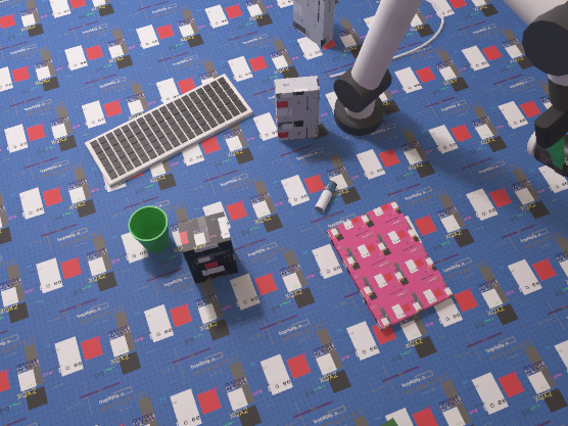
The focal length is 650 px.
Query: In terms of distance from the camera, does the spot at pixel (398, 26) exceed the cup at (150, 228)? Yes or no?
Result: No
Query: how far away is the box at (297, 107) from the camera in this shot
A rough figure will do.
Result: 1.4 meters
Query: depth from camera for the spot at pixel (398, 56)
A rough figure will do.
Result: 1.6 meters
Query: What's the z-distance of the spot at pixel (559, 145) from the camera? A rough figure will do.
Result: 1.0 meters
